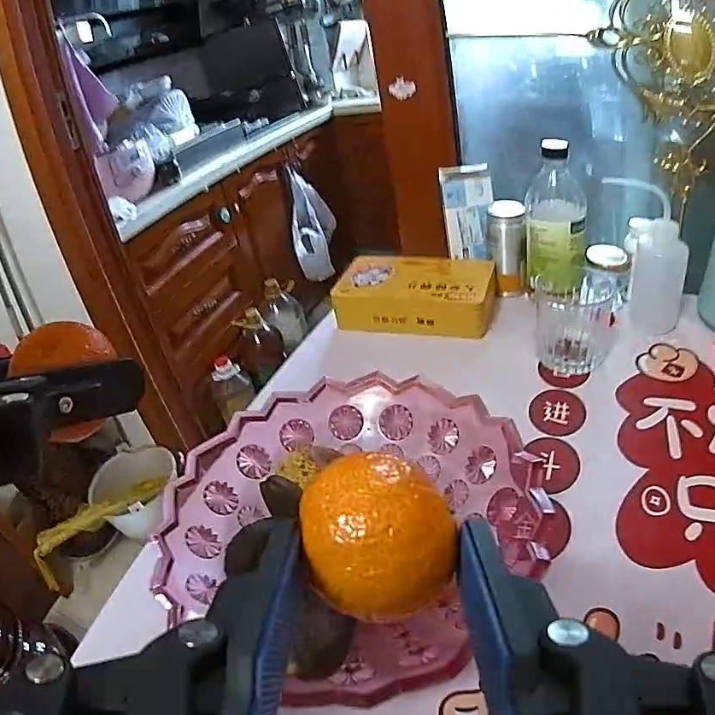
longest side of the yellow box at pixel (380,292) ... 0.190m.
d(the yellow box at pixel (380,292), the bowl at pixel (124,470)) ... 1.100m.
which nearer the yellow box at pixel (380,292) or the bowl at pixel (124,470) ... The yellow box.
